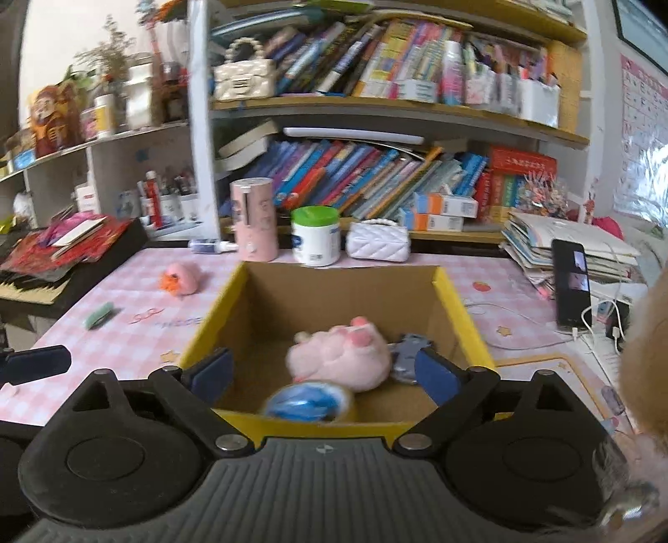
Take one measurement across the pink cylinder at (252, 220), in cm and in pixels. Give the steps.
Real size ≈ 8.5 cm
Edge pixels: (233, 222), (276, 218)
Size in pixels = √((276 − 233)² + (222 − 218)²) = 43 px
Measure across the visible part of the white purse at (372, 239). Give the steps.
Real size ≈ 12.8 cm
Edge pixels: (346, 237), (411, 242)
Size in pixels = √((411 − 346)² + (242 − 237)²) = 65 px
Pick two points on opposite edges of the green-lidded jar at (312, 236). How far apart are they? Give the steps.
Real size ≈ 9.1 cm
Edge pixels: (293, 238), (340, 235)
Size in pixels = √((340 − 293)² + (238 − 235)²) = 47 px
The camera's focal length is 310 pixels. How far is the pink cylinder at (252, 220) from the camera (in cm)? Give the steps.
Distance from the camera = focal length × real size ÷ size in pixels = 310 × 8.5 ÷ 43 = 61.3 cm
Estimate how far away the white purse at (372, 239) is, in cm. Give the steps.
Distance from the camera = focal length × real size ÷ size in pixels = 310 × 12.8 ÷ 65 = 61.0 cm
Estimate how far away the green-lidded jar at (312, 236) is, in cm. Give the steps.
Distance from the camera = focal length × real size ÷ size in pixels = 310 × 9.1 ÷ 47 = 60.0 cm
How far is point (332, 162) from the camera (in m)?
0.686
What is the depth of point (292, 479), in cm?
4.5
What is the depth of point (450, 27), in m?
0.498
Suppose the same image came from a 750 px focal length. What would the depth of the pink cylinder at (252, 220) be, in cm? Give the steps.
Distance from the camera = focal length × real size ÷ size in pixels = 750 × 8.5 ÷ 43 = 148.3 cm
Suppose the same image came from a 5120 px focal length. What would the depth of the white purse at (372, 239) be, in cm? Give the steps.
Distance from the camera = focal length × real size ÷ size in pixels = 5120 × 12.8 ÷ 65 = 1008.2 cm
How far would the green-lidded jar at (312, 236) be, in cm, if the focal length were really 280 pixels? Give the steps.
Distance from the camera = focal length × real size ÷ size in pixels = 280 × 9.1 ÷ 47 = 54.2 cm
